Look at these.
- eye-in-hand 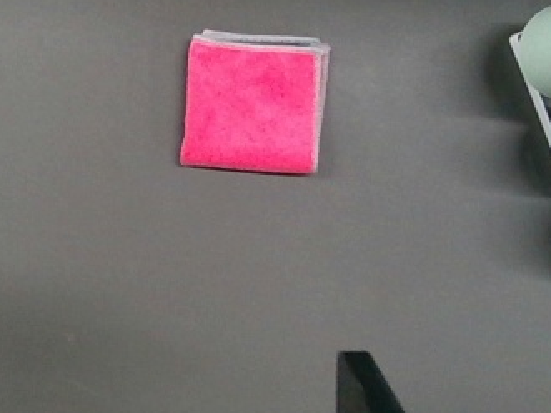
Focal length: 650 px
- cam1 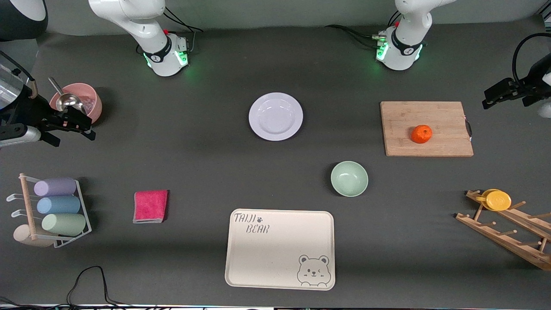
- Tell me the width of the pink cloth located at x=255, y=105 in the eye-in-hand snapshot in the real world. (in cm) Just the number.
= 12.3
